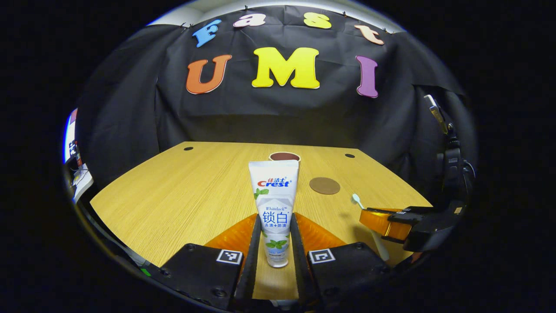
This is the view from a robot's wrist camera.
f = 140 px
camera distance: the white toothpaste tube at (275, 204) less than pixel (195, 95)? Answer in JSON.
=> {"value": true}
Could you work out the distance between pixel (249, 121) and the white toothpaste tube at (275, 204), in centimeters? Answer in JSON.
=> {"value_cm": 65.8}
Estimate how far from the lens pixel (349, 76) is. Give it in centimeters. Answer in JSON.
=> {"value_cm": 52.7}
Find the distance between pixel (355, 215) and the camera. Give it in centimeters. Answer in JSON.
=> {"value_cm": 26.4}
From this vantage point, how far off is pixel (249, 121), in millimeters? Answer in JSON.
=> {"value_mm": 698}
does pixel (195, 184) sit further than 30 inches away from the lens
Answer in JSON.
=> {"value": false}
